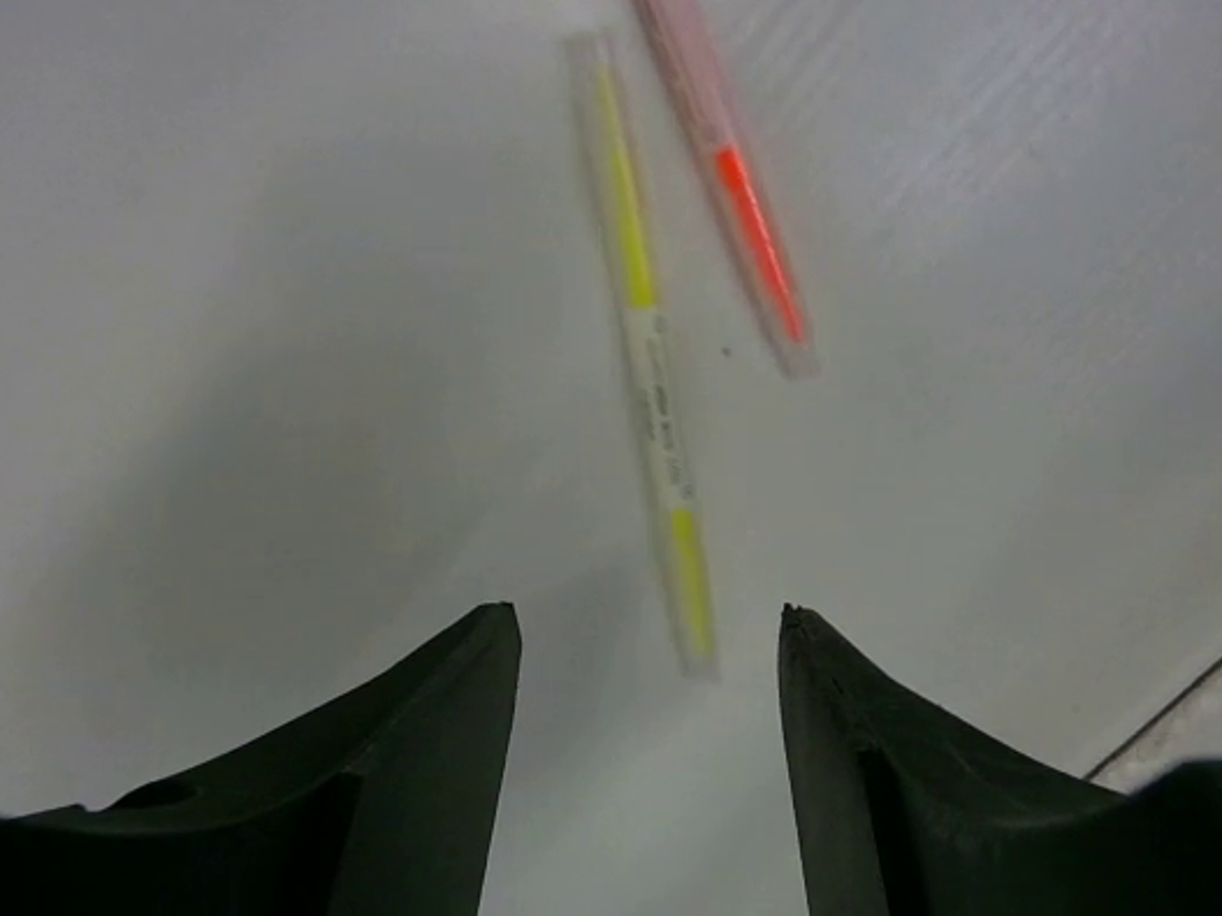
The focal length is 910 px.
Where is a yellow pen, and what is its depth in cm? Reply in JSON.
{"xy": [592, 59], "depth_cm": 17.4}
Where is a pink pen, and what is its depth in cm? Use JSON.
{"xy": [768, 251], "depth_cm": 19.4}
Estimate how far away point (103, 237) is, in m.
0.17
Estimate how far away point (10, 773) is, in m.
0.22
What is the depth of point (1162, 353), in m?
0.23
